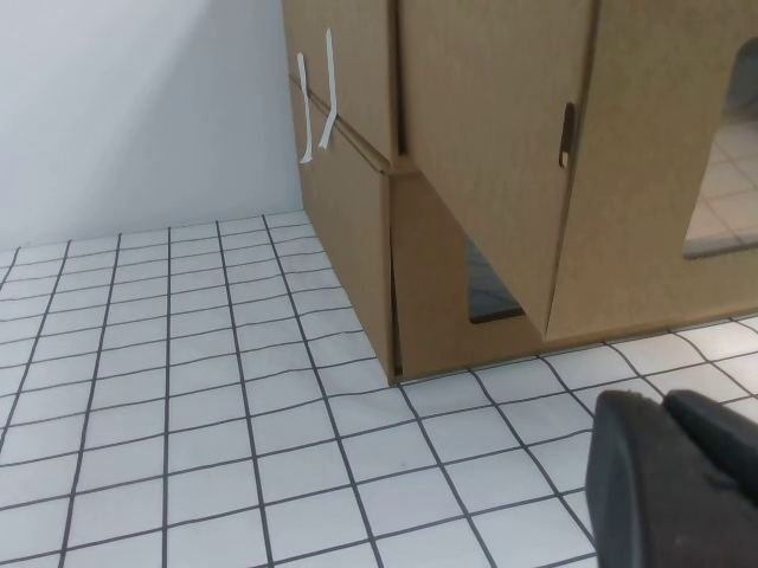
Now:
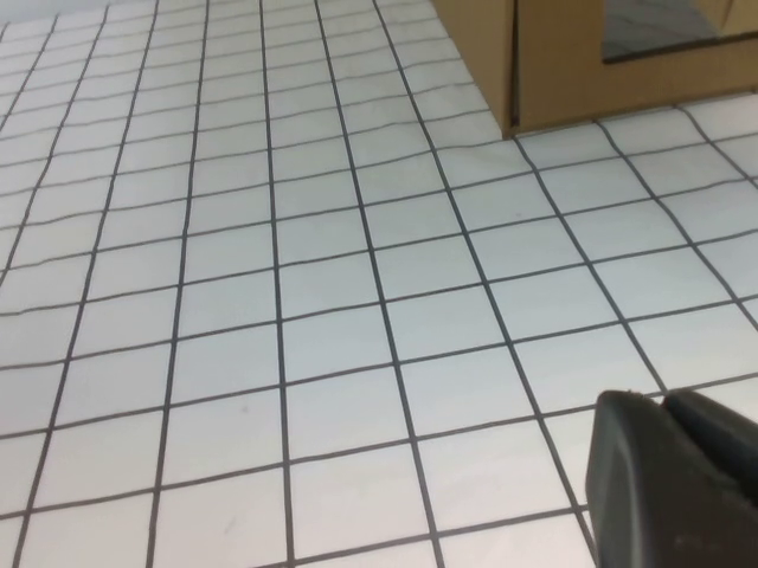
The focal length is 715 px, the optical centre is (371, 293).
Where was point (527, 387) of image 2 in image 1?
out of view
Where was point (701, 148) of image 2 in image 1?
[562, 397]
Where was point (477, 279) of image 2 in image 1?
[364, 536]
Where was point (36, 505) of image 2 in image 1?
out of view
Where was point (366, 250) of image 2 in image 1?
[257, 505]
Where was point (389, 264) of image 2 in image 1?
[279, 521]
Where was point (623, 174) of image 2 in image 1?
[496, 422]
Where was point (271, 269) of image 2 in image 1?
[160, 530]
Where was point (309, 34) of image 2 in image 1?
[213, 281]
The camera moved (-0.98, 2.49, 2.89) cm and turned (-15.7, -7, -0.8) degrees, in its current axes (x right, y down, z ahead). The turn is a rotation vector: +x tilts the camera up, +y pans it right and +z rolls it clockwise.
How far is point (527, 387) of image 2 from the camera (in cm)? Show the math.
In image 1: out of view, so can't triangulate
Depth by eye ≈ 28.0 cm
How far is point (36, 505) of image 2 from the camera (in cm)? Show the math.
In image 1: out of view, so can't triangulate
Depth by eye ≈ 26.6 cm
